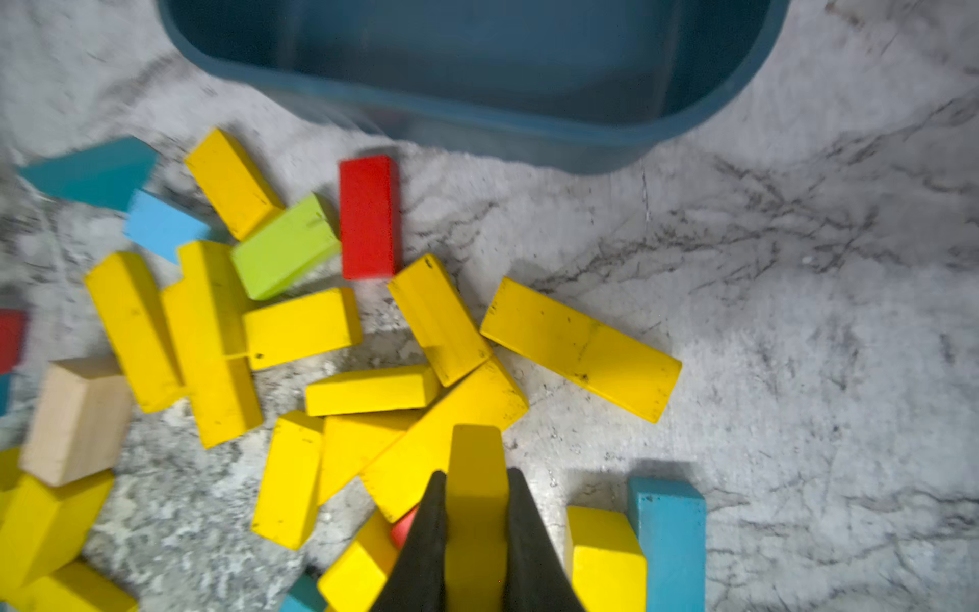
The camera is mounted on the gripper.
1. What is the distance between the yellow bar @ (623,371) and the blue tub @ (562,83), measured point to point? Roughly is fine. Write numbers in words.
six inches
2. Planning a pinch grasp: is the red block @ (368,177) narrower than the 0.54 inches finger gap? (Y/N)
N
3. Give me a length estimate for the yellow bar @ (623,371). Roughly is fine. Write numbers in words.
four inches
